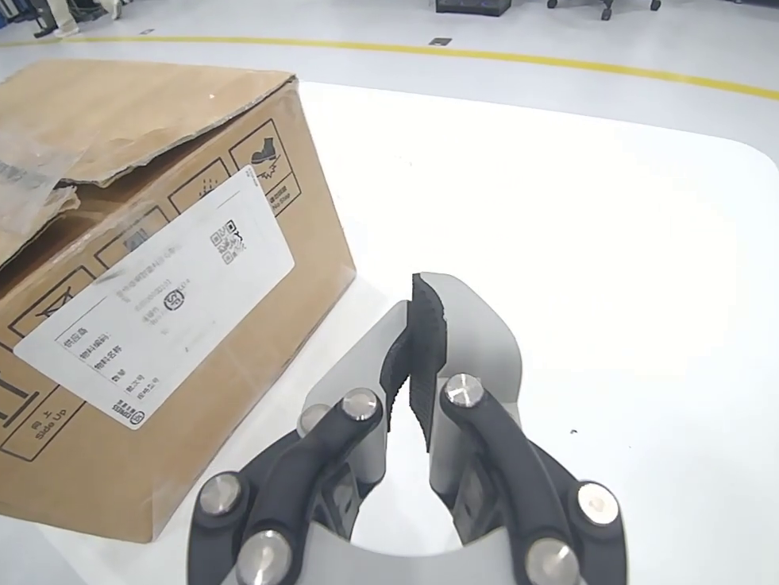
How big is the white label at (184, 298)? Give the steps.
Real size ~ 12.8 cm
Edge pixels: (70, 390), (277, 224)
Apparent size = sqrt((277 - 70)**2 + (390 - 224)**2) = 265 px
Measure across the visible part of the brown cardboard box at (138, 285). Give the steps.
Real size ~ 29.8 cm
Edge pixels: (138, 63), (138, 540)
Apparent size = 540 - 63 = 477 px
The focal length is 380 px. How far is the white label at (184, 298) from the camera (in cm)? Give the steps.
Distance from the camera = focal length * real size / apparent size = 380 * 12.8 / 265 = 18.4 cm
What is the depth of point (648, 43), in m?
1.96
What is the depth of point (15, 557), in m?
0.75
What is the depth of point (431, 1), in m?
2.62
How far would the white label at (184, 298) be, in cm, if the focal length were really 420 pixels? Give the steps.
Distance from the camera = focal length * real size / apparent size = 420 * 12.8 / 265 = 20.3 cm
